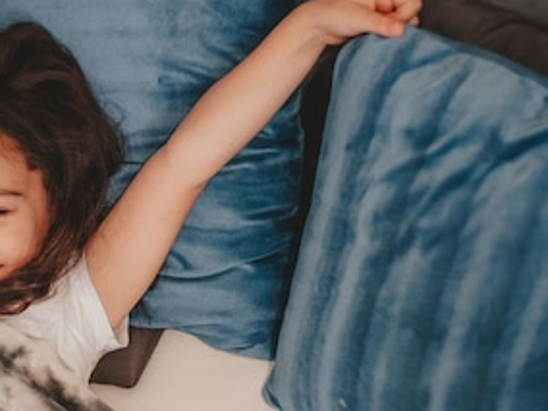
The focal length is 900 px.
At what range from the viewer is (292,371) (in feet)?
3.66

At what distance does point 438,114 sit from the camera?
100cm

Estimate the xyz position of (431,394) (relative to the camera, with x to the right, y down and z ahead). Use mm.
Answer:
(167, 203, 987)

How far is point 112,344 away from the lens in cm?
118

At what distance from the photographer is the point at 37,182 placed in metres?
1.16

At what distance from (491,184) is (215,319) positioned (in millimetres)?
423

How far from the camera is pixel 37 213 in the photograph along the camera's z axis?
3.76ft

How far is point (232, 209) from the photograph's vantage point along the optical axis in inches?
46.6

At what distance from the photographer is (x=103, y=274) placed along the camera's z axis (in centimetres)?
117

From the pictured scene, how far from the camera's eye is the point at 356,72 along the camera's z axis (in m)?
1.06

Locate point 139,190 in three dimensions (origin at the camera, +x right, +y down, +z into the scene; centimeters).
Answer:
(-17, -2, 114)

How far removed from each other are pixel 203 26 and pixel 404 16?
244mm

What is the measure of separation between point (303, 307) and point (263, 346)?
16 cm

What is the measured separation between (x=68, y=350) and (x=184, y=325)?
168 mm

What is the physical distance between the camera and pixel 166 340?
1.29 m

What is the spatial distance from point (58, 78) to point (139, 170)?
162 mm

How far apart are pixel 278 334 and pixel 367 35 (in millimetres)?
406

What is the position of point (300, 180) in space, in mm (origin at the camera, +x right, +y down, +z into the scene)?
(33, -33, 1219)

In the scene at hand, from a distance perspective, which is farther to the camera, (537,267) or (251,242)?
(251,242)

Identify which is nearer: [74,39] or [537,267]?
[537,267]
